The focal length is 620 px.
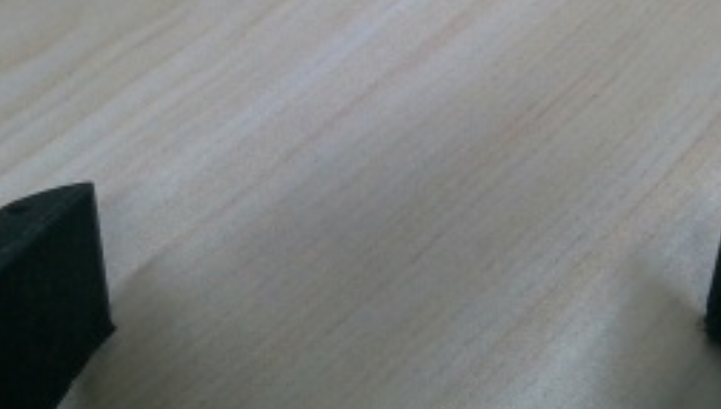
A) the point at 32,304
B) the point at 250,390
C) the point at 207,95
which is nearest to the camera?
the point at 32,304

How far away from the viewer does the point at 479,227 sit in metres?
0.11

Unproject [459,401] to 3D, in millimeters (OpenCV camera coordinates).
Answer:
(15, 30, 96)

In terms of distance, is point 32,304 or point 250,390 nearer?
point 32,304

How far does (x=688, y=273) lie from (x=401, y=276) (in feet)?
0.16

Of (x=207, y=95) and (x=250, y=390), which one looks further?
(x=207, y=95)

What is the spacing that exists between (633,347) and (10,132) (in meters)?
0.11

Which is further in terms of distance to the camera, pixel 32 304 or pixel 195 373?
pixel 195 373

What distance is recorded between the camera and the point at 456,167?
0.365 ft

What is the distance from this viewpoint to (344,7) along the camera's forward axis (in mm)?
125

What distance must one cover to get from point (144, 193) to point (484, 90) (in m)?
0.07

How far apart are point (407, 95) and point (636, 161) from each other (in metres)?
0.04

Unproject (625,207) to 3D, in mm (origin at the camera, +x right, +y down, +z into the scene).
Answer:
(46, 0, 109)

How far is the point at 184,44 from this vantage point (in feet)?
0.40

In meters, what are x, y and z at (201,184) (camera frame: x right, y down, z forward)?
(-0.028, -0.004, 0.109)

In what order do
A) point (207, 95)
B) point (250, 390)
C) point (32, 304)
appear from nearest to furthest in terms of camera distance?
point (32, 304) → point (250, 390) → point (207, 95)

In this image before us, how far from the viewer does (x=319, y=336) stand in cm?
10.0

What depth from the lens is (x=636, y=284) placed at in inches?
4.07

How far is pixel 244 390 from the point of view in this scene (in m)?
0.10

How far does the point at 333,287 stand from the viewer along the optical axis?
10.3cm

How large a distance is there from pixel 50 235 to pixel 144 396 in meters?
0.04

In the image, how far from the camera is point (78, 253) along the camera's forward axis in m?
0.08

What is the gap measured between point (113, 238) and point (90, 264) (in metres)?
0.03
